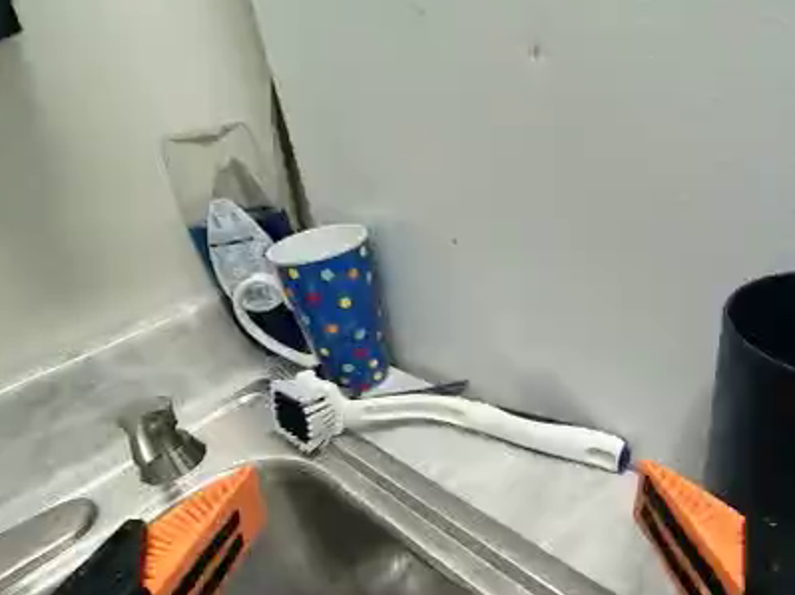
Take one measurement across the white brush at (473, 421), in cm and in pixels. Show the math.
Actual span: about 25.2 cm
Edge pixels: (274, 409), (588, 428)
Span in pixels = sqrt((588 - 274)^2 + (428 - 409)^2) = 315 px
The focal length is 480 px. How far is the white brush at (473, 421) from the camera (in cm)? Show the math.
Depth = focal length * actual span / span in pixels = 480 * 25.2 / 315 = 38.4 cm
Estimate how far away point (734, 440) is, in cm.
17.7
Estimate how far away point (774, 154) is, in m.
0.198
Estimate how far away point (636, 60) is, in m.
0.217
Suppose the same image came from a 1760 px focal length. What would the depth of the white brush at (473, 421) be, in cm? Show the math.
Depth = focal length * actual span / span in pixels = 1760 * 25.2 / 315 = 140.8 cm
